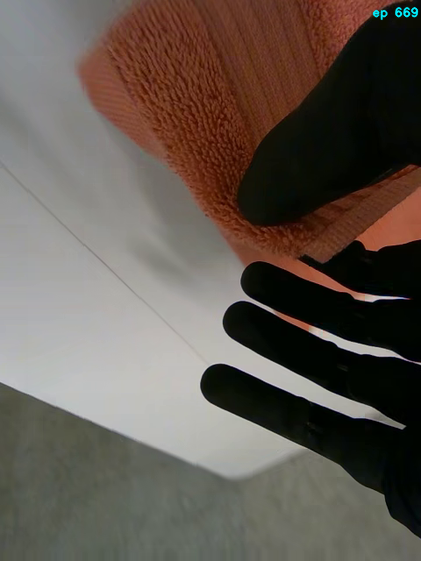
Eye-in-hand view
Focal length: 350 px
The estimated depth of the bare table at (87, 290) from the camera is 21 centimeters.
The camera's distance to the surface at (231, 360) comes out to 32 centimeters.
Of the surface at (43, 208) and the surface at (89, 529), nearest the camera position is the surface at (43, 208).
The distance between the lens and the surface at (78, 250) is 19 centimeters.
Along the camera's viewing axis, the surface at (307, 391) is 42 centimeters out.
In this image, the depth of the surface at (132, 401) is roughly 32 centimeters.
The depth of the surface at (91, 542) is 56 centimeters.
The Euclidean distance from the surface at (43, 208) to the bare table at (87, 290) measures 6 centimeters.
